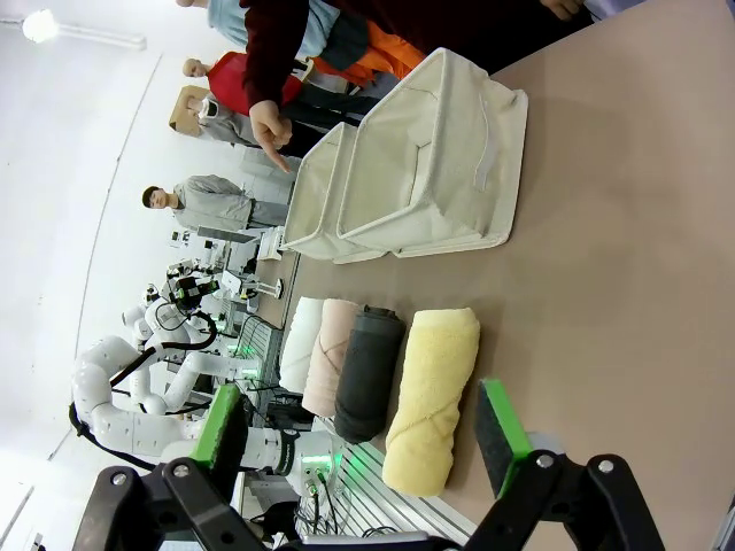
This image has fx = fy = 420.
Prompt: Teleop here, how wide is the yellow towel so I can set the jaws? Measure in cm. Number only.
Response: 7

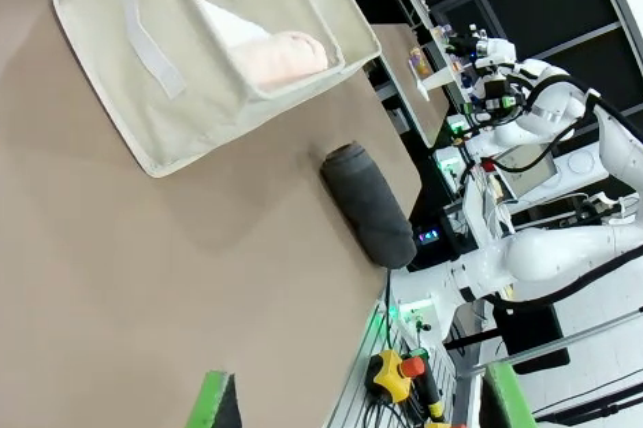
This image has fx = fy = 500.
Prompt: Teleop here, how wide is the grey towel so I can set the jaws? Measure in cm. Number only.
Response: 9

